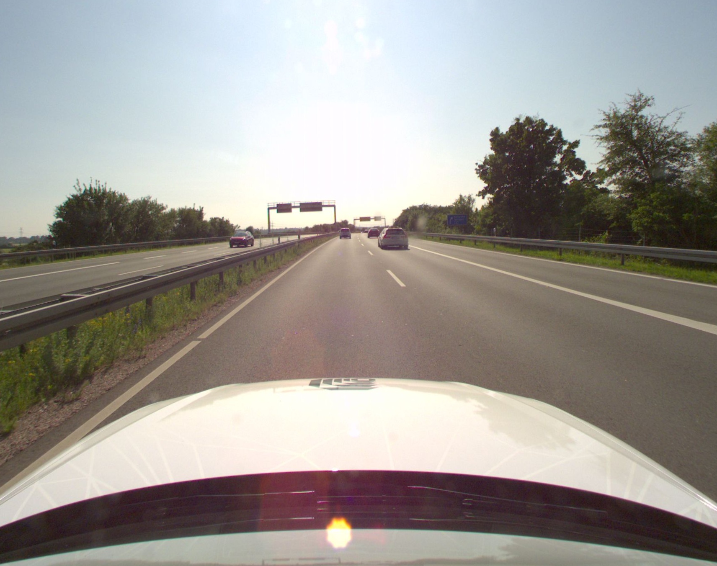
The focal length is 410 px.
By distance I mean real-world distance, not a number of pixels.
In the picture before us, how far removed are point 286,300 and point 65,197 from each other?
3542 centimetres

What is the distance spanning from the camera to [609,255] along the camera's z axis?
717 inches

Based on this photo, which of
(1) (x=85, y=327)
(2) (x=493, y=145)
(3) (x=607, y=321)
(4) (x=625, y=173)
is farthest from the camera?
(2) (x=493, y=145)

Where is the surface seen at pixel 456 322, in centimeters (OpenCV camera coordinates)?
(150, 59, 658)

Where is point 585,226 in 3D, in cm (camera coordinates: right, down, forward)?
(1187, -302, 2187)

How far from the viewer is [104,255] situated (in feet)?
94.8

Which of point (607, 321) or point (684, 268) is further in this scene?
point (684, 268)

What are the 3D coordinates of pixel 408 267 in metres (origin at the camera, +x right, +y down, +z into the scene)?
(1.77, -0.60, 15.05)

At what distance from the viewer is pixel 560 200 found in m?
25.3

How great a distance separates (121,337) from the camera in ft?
15.8

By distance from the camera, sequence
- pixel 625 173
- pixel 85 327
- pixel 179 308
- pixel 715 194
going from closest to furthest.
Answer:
pixel 85 327, pixel 179 308, pixel 715 194, pixel 625 173

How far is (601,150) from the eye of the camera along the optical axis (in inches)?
740

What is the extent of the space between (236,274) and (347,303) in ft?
17.2

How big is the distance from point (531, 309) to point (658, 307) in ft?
7.45

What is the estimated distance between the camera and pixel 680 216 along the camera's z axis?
14.6 metres

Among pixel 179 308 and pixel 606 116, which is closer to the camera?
pixel 179 308

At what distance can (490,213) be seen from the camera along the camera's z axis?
29.1 metres

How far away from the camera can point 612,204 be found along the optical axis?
58.2 ft

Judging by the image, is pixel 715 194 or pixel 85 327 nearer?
pixel 85 327

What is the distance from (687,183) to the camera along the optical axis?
54.4ft

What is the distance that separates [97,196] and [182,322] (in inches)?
1338

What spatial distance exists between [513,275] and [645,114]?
11.4 meters

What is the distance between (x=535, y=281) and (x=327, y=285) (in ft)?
17.9
